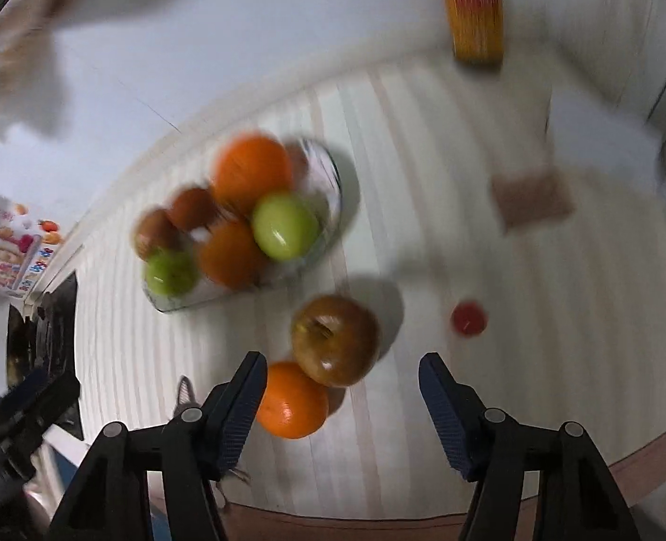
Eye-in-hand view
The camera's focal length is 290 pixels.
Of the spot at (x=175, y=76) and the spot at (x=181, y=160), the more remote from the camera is the spot at (x=181, y=160).
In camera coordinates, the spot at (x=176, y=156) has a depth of 386 mm.
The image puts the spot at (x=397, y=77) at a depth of 299 mm.
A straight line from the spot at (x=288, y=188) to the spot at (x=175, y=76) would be 234 mm long.
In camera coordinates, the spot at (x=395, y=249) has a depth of 246 mm.
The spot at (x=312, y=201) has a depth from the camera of 281 mm.
